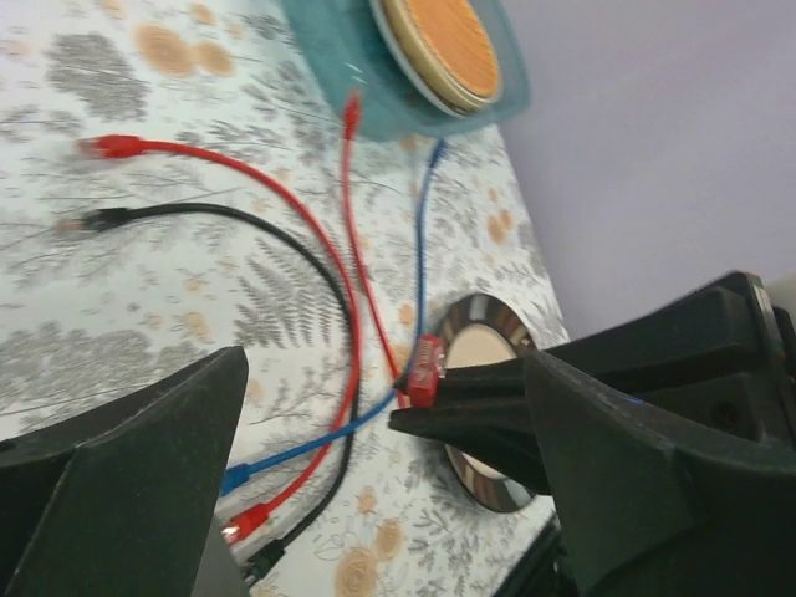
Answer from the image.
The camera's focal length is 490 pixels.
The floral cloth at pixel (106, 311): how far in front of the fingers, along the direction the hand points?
Around 9.4 centimetres to go.

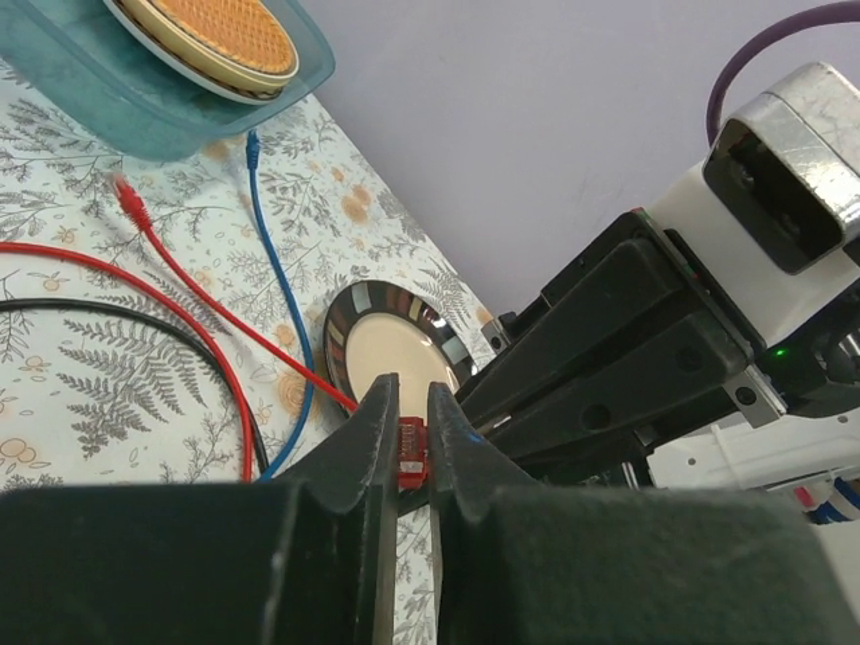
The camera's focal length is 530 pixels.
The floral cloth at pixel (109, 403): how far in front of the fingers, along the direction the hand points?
Around 8.6 centimetres to go.

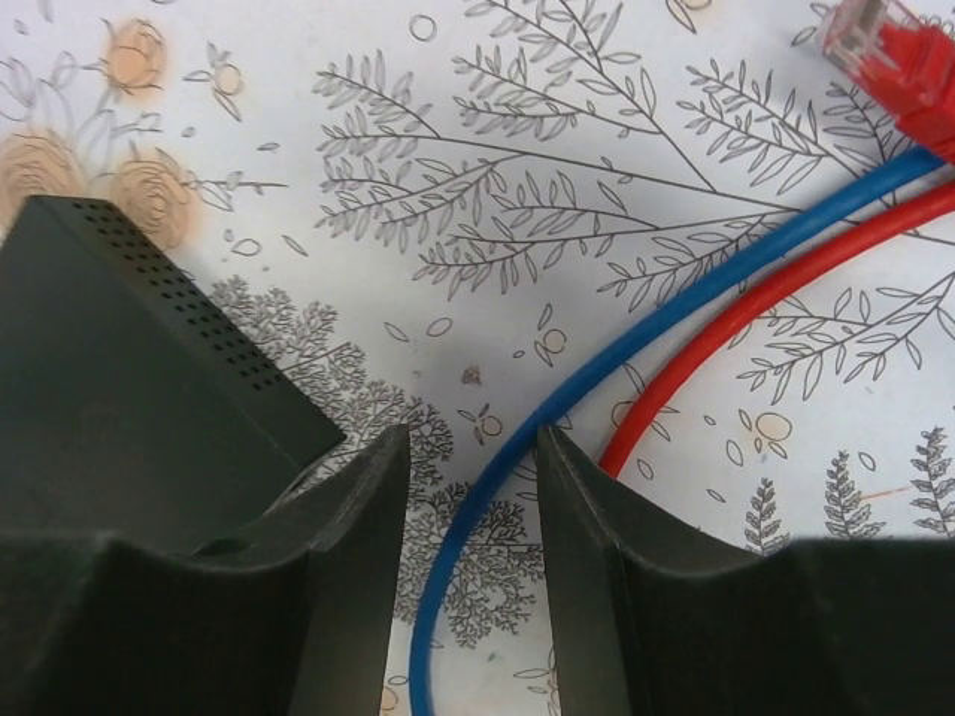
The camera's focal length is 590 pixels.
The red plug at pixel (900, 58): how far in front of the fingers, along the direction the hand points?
Around 3.1 centimetres to go.

